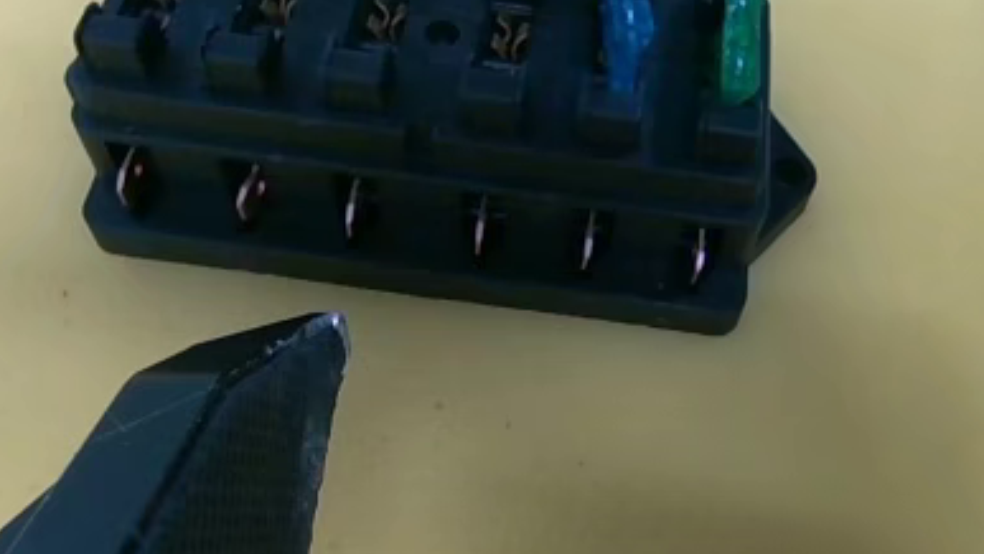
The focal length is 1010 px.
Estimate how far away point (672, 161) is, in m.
0.123
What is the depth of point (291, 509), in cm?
8.7
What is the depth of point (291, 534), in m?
0.087
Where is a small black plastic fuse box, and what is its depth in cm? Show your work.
Pixel: (433, 143)
Edges: (77, 59), (810, 162)
Size in the image = √((810 - 77)² + (162 - 59)²) = 740 px
True size ≈ 9.9 cm
Depth = focal length × true size / size in the image = 1010 × 9.9 / 740 = 13.5 cm
